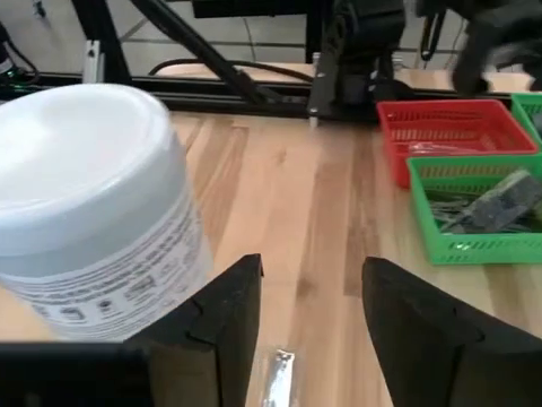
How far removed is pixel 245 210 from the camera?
1.381ft

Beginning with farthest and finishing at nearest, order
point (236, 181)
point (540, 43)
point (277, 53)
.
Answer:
point (277, 53) > point (236, 181) > point (540, 43)

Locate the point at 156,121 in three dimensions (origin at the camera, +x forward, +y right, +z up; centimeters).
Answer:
(17.0, -5.3, 3.8)

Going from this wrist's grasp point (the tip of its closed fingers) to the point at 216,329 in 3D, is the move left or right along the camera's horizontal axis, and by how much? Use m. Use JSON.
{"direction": "left", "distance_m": 0.021}

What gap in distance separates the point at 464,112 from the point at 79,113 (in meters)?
0.46

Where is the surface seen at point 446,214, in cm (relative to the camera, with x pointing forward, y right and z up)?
(38.6, 18.7, -1.1)

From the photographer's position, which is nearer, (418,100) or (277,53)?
(418,100)

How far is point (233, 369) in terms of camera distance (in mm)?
71

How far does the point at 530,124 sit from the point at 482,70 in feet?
0.81

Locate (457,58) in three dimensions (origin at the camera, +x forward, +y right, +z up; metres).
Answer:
(0.235, 0.122, 0.095)

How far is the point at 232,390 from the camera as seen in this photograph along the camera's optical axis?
0.07 meters

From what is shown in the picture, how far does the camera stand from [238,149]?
1.654 ft

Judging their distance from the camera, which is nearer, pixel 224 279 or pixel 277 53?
pixel 224 279

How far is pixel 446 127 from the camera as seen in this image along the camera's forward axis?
479mm

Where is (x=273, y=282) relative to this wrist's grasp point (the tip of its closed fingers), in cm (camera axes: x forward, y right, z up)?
(24.4, -0.9, -5.6)

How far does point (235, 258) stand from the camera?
0.38 metres

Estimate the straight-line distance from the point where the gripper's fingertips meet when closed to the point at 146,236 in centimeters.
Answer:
8.6

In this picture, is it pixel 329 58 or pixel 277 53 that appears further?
pixel 277 53

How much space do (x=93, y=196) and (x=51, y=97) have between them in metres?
0.08

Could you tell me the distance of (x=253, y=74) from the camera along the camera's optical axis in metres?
0.65

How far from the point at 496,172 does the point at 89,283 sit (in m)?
0.40

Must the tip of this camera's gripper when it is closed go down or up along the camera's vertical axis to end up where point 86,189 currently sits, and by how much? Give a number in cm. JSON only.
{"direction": "up", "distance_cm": 2.4}

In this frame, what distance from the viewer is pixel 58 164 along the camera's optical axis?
0.492 ft

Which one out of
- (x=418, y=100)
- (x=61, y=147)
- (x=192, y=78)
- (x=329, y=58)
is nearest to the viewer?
(x=61, y=147)

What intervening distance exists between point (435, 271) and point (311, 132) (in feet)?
0.86

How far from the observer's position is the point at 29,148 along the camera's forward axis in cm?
15.8

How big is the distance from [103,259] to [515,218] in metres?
0.39
